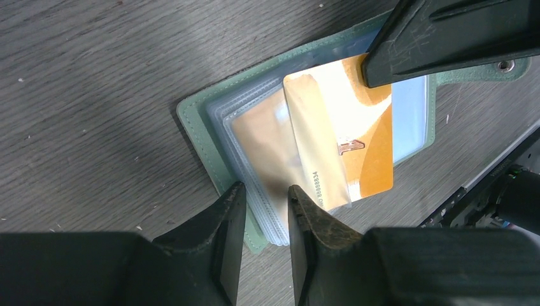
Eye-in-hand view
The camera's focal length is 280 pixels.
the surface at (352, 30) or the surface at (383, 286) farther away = surface at (352, 30)
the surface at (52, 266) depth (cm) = 3.1
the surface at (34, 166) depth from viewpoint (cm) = 10.8
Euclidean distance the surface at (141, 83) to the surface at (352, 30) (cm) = 10.9
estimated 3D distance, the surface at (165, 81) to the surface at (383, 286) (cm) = 11.7
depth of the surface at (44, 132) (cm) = 10.6
